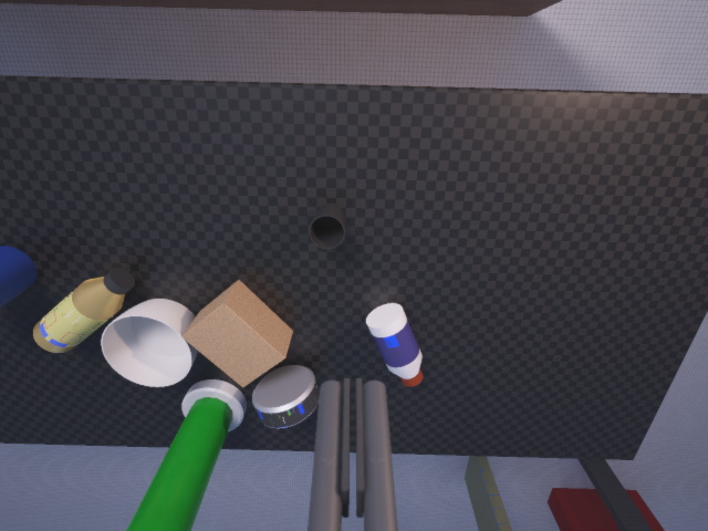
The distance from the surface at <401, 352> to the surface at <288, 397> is 15 cm.
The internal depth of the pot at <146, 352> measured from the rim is 5 cm.
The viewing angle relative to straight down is 25°.
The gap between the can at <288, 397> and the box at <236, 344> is 2 cm.
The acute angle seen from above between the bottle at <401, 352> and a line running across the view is 68°.
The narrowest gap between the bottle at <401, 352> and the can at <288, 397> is 9 cm.
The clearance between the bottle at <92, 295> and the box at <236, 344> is 8 cm.
